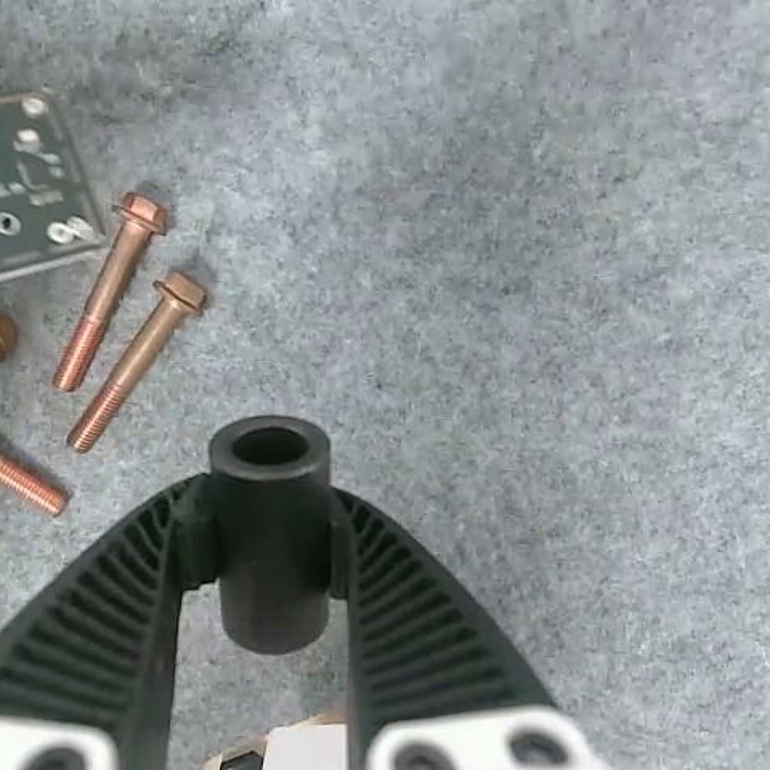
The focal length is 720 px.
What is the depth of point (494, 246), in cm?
26.2
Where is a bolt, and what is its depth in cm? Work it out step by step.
Position in the image: (182, 297)
Opposite edges: (95, 442), (189, 277)
Span in pixels = √((189 - 95)² + (442 - 277)²) = 190 px
Real span ≈ 7.0 cm
Distance from the camera = focal length · real span / span in pixels = 720 · 7.0 / 190 = 26.5 cm
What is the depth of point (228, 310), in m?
0.267
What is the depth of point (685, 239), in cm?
26.0
